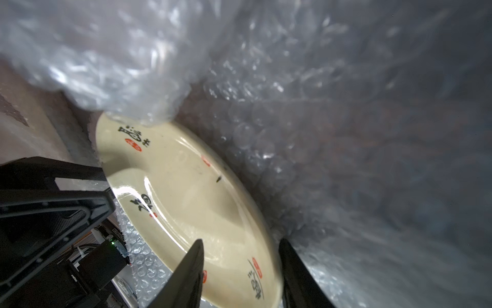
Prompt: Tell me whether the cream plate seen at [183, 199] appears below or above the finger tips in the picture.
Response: Above.

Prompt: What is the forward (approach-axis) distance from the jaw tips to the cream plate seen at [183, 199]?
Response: Around 3.9 centimetres.

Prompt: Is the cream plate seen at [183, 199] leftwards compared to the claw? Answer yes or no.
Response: Yes.

